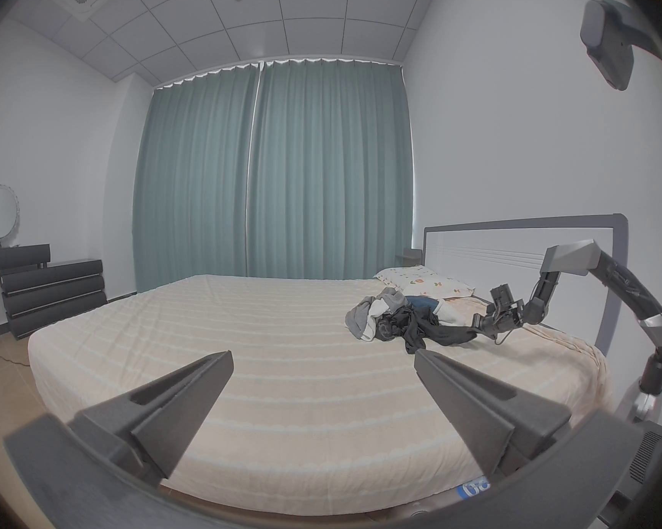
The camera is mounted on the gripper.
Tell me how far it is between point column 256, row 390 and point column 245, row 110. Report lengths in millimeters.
Around 2497 mm

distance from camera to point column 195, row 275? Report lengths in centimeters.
Around 152.2 cm

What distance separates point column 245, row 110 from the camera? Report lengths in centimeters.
Around 170.5 cm

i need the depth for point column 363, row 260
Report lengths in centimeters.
Around 199.6 cm

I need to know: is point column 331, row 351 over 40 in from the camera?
Nope

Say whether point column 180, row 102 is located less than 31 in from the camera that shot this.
Nope

